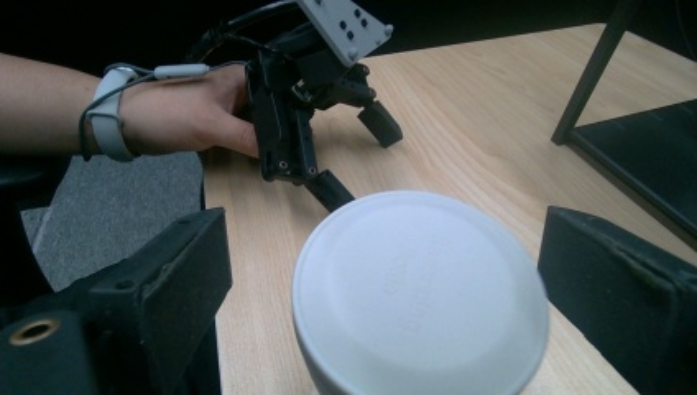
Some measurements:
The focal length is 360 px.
Prompt: How far off is point (516, 111) from whoever took this picture in millimetres?
Response: approximately 384 millimetres

Prompt: How much is the distance from point (587, 153) to point (270, 274) in millimetres?
Response: approximately 304 millimetres

Prompt: Tell me whether point (96, 144) is closer to the camera than point (46, 255). Answer yes or no.
Response: yes

Prompt: what depth is point (270, 274) at
[millimetres]
Response: approximately 239 millimetres

Prompt: Depth reading at point (564, 144) in millimetres?
Response: approximately 344 millimetres

Prompt: Which is closer to where the photo was taken from, point (587, 153) or point (295, 249)?
Response: point (295, 249)

